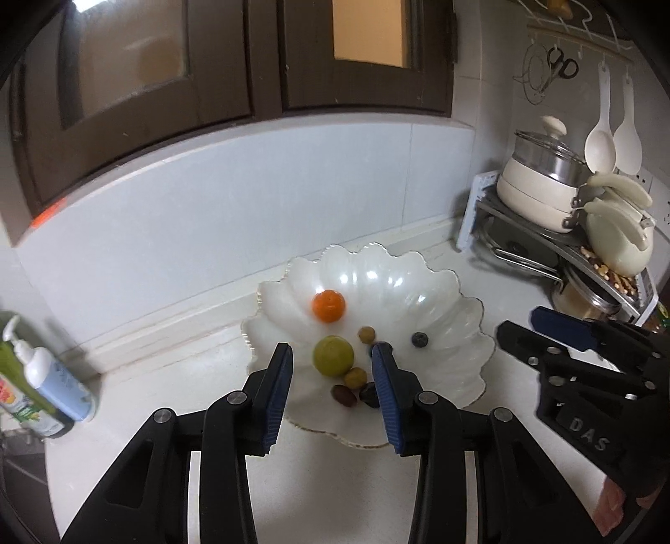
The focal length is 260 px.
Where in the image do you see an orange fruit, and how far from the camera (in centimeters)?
[329,306], 34.0 centimeters

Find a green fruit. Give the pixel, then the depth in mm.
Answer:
[334,356], 270 mm

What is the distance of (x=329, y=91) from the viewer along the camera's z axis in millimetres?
298

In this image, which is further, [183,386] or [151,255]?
[183,386]

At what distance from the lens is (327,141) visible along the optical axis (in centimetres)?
28.5

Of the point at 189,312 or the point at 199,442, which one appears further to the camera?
the point at 189,312

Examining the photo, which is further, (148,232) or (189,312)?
(189,312)

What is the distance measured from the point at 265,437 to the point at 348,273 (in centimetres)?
32.3

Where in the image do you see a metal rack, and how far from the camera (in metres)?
(524, 226), 0.327 metres

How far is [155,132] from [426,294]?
0.43m

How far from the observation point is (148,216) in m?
0.23

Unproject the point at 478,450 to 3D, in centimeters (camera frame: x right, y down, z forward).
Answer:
(4.7, 5.3, 6.0)

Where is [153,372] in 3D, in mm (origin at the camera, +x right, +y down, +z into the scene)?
(-259, 127, 293)

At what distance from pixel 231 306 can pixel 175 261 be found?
0.11m

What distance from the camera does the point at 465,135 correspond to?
0.38 meters

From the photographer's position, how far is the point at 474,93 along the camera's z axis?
0.34 metres

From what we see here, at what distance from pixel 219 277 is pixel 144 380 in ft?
0.64

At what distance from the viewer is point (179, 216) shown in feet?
0.82

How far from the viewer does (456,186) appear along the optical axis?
0.45 m

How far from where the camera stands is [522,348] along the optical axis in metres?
0.11

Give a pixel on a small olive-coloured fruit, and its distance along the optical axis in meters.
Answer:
(367, 334), 0.326 meters

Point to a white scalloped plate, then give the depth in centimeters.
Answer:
(423, 289), 35.2 centimeters
